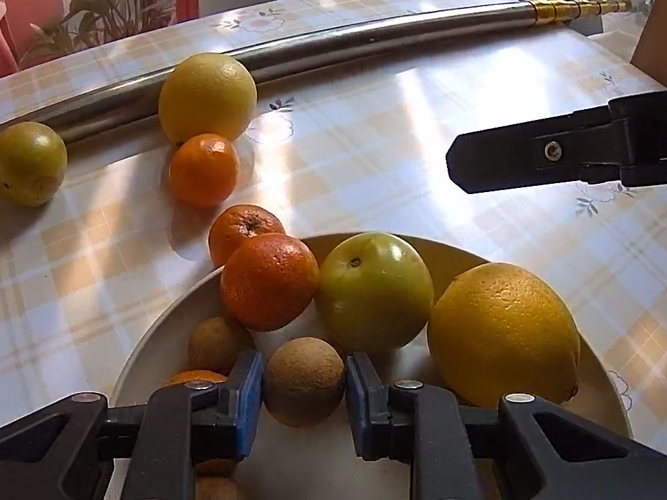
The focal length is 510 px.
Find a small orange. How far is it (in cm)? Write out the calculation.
Location: (205, 164)
Edges: (195, 205), (213, 134)
Size in the image = √((213 − 195)² + (205 − 134)²) = 73 px
Real size ≈ 3.8 cm
Distance = focal length × real size / size in the image = 510 × 3.8 / 73 = 26.5 cm
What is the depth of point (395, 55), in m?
0.39
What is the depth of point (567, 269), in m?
0.25
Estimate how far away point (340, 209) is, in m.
0.27
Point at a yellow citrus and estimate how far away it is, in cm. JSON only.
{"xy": [502, 332], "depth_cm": 16.3}
